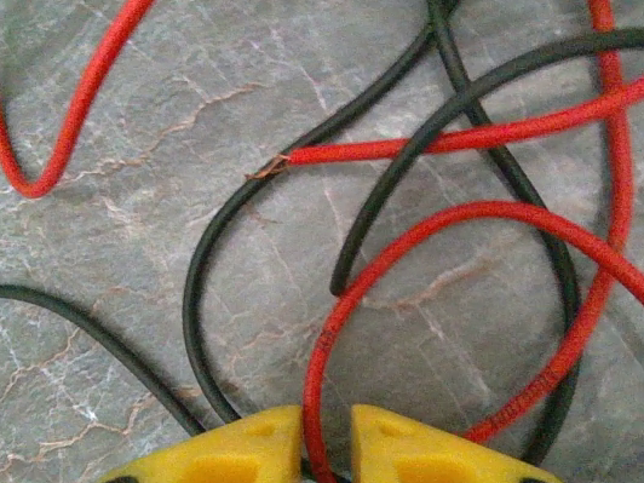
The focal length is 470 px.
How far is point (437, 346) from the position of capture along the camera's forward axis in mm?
95

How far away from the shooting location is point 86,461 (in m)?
0.112

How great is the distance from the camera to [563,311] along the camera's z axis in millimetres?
90

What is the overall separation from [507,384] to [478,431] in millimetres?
11

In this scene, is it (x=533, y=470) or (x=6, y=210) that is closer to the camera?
(x=533, y=470)

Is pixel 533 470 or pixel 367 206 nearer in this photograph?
pixel 533 470

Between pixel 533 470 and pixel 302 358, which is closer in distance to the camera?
pixel 533 470

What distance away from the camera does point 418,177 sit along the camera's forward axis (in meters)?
0.094

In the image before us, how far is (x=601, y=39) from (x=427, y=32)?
0.099 feet

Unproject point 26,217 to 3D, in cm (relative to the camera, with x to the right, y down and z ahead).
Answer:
(-7.1, -0.6, 11.3)

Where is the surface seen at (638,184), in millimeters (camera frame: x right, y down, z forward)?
(59, -11, 87)

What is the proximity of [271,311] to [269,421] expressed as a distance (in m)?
0.026

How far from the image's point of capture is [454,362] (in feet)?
0.309

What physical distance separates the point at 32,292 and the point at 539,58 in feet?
0.380

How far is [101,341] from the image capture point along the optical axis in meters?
0.105

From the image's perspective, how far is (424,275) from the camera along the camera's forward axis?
9.5cm

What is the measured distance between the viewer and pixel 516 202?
0.087 m
